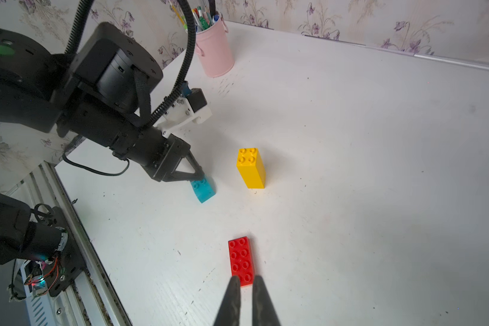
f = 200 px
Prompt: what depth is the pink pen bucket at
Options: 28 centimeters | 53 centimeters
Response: 53 centimeters

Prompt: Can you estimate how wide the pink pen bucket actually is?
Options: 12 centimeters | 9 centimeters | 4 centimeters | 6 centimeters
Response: 9 centimeters

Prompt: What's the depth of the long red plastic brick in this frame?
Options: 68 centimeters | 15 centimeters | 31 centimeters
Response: 31 centimeters

